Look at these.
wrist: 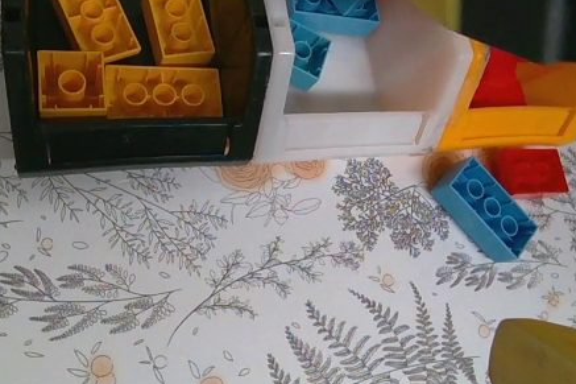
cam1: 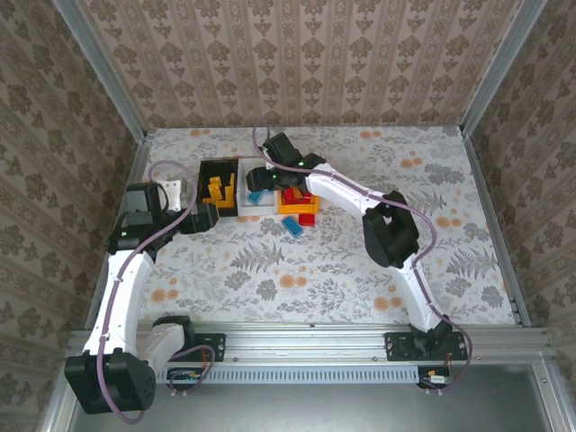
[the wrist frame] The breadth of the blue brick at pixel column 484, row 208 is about 38 millimeters.
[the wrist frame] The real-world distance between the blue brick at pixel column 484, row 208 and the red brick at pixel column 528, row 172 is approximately 52 millimeters.
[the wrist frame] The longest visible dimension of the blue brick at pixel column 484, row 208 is 69 millimeters.
